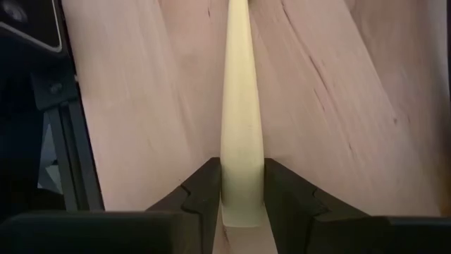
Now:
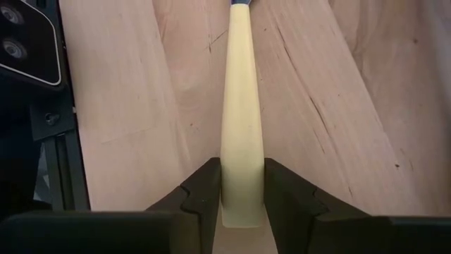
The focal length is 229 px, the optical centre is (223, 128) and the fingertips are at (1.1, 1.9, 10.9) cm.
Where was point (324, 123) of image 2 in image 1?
[324, 81]
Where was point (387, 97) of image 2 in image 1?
[386, 54]
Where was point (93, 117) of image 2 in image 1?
[95, 88]
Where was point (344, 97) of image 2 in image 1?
[344, 56]
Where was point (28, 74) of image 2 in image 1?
[29, 38]
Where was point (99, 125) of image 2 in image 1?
[101, 94]
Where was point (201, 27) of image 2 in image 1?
out of view
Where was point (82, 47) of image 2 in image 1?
[80, 16]
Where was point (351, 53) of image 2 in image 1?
[349, 12]
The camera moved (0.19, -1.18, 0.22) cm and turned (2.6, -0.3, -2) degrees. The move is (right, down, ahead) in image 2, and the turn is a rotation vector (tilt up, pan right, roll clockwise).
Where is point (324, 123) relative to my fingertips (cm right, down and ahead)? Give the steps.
Match in image 1: (324, 81)
Lens distortion: small
Without the rotation = (324, 81) rotated by (-2.6, 0.3, 2) degrees = (326, 95)
Disparity in y = 95 - 123 = -28 px
Pixels from centre = 95 - 128 = -33 px
Depth = (focal length × move down - pixels from centre × move ahead) / disparity = (229 × (-1.18) - (-33) × 0.22) / (-28) = (-270.22 - (-7.26)) / (-28) = -262.96 / (-28) = 9.4 cm
Right of the camera = (x - centre x) × depth / focal length = (324 - 223) × 9.4 / 229 = 4.1 cm
Down from the camera = (y - centre y) × depth / focal length = (123 - 128) × 9.4 / 229 = -0.2 cm
Offset = (right, down, depth) - fingertips = (4.1, -0.2, 9.4) - (1.1, 1.9, 10.9) = (3.0, -2.1, -1.5) cm
Between the fingers? no
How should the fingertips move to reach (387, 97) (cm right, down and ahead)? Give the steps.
Match in image 1: (386, 54)
Lens distortion: small
Without the rotation = (386, 54) rotated by (-2.6, 0.3, 2) degrees = (388, 71)
Disparity in y = 71 - 97 = -26 px
Pixels from centre = 71 - 128 = -57 px
Depth = (focal length × move down - pixels from centre × move ahead) / disparity = (229 × (-1.18) - (-57) × 0.22) / (-26) = (-270.22 - (-12.54)) / (-26) = -257.68 / (-26) = 9.9 cm
Right of the camera = (x - centre x) × depth / focal length = (387 - 223) × 9.9 / 229 = 7.1 cm
Down from the camera = (y - centre y) × depth / focal length = (97 - 128) × 9.9 / 229 = -1.3 cm
Offset = (right, down, depth) - fingertips = (7.1, -1.3, 9.9) - (1.1, 1.9, 10.9) = (6.0, -3.2, -1.0) cm
Between the fingers? no
